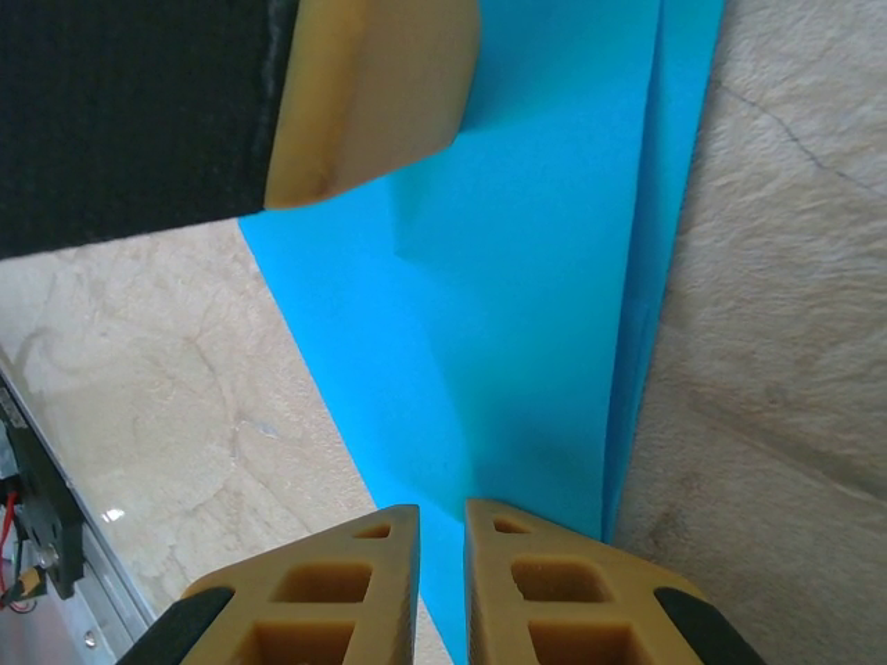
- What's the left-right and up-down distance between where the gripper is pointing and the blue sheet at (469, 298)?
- Right by 0.1 inches, then up by 1.5 inches
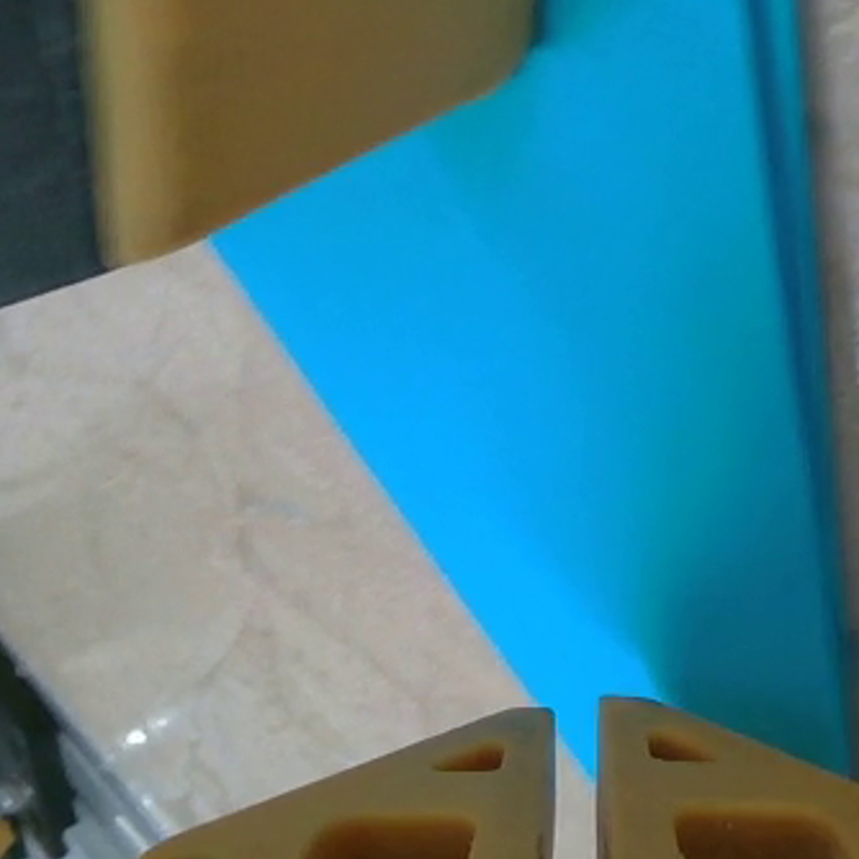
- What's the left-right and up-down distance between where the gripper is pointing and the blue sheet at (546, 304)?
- Left by 0.1 inches, then up by 1.4 inches
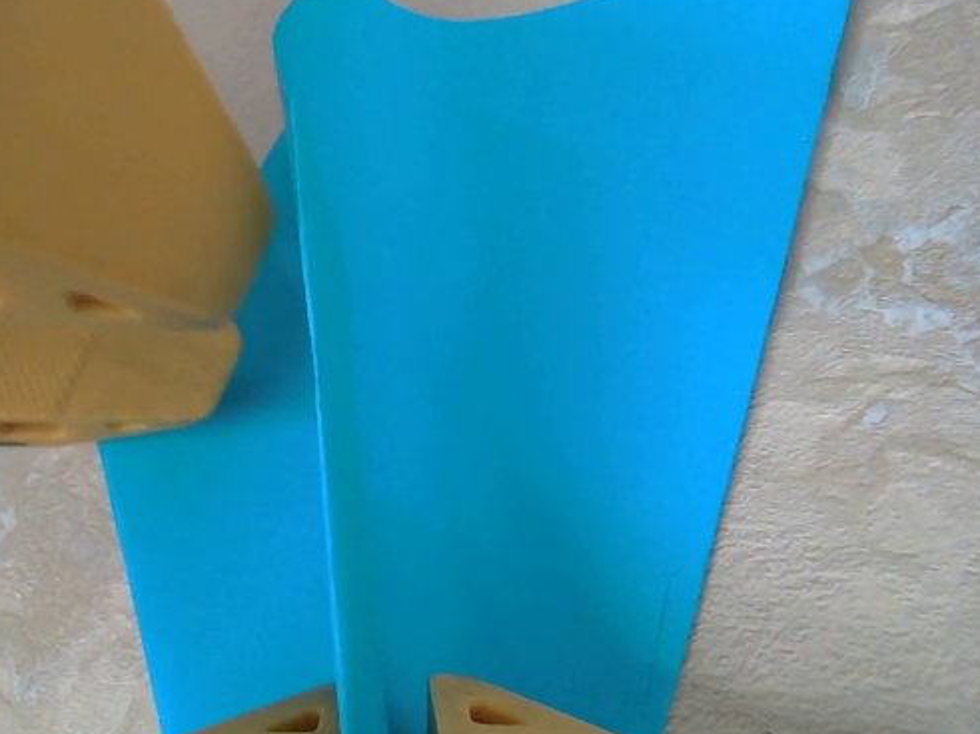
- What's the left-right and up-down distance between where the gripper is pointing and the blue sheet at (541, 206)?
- Right by 0.9 inches, then up by 1.9 inches
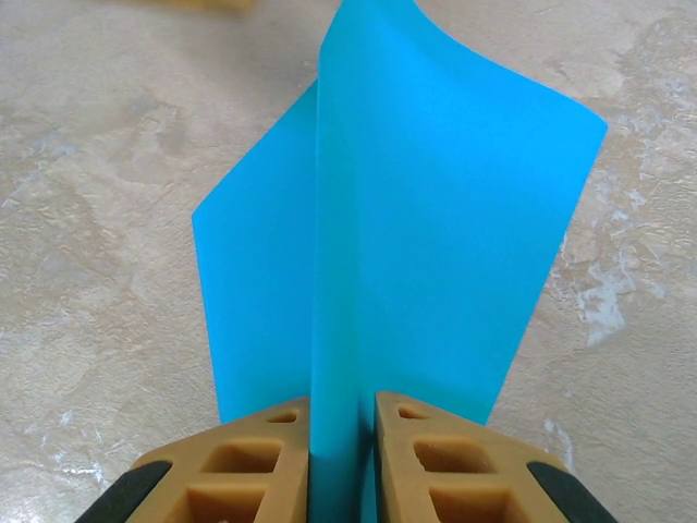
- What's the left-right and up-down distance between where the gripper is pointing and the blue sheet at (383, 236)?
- Right by 0.4 inches, then up by 0.9 inches
